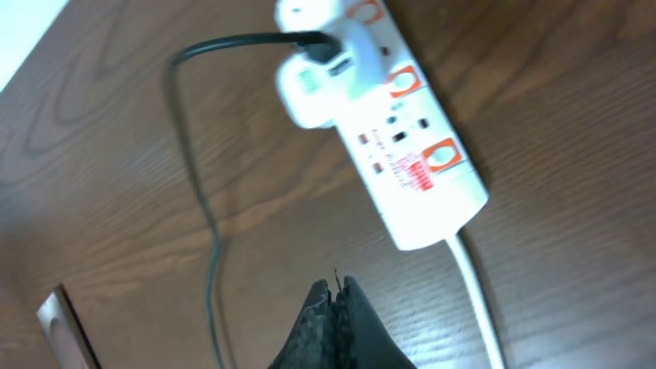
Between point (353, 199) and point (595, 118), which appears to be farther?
point (353, 199)

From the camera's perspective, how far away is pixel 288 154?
0.936 feet

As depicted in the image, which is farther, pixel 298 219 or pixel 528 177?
pixel 298 219

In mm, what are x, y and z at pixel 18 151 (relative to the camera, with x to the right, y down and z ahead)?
(-446, -46, 480)

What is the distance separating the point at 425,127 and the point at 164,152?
272mm

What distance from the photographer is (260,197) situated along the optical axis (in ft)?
0.989

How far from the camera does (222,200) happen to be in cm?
32.1

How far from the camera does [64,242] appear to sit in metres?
0.448

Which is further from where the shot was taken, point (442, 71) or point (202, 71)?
point (202, 71)

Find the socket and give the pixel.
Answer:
(395, 133)

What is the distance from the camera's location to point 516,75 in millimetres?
208

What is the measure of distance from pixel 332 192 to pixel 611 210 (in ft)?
0.590

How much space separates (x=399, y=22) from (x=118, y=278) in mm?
417

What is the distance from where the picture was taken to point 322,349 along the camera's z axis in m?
0.061

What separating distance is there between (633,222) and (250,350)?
31.4cm

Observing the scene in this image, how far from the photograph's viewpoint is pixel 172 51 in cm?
33.4

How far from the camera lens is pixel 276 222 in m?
0.296

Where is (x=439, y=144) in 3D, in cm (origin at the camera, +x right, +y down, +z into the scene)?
(7.3, -2.5, 21.1)
